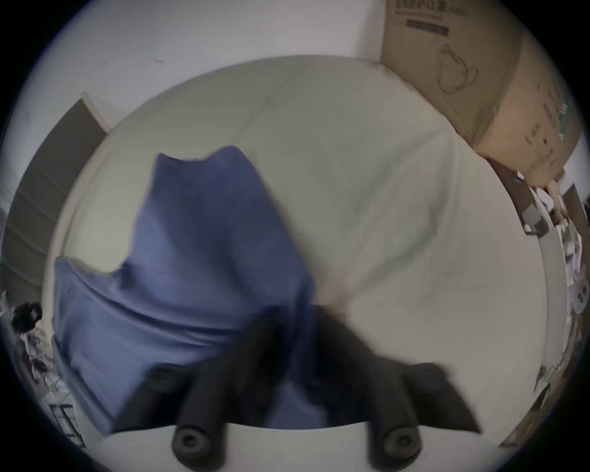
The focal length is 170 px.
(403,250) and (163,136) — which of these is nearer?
(403,250)

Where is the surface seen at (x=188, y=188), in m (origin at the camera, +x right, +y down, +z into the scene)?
(-0.108, -0.048, 0.151)

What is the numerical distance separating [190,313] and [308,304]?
0.292 ft

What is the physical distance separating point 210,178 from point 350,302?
0.17 meters

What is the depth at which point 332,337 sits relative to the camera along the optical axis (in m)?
0.07

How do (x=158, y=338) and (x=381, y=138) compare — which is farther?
(x=381, y=138)

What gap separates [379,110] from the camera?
21.2 centimetres

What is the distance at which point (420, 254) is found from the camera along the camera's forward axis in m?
0.12

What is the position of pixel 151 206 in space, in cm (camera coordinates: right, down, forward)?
(-14.5, -3.0, 13.6)

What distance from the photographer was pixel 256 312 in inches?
4.43

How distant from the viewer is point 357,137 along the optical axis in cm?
17.7

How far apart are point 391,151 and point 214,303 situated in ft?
0.76

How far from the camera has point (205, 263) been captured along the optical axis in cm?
12.1

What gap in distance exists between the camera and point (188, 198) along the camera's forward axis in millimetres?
146

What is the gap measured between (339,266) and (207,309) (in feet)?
0.33

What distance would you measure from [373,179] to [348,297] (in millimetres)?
110

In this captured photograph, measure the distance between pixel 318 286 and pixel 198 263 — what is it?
0.301 feet

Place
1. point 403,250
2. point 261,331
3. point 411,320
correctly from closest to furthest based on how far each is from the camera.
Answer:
point 261,331 < point 411,320 < point 403,250

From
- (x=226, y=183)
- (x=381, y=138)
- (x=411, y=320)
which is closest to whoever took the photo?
(x=411, y=320)

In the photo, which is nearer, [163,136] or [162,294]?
[162,294]

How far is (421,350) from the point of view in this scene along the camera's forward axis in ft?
0.29

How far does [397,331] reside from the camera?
9.8 cm

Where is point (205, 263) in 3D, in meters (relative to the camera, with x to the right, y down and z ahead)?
(-0.068, 0.021, 0.121)
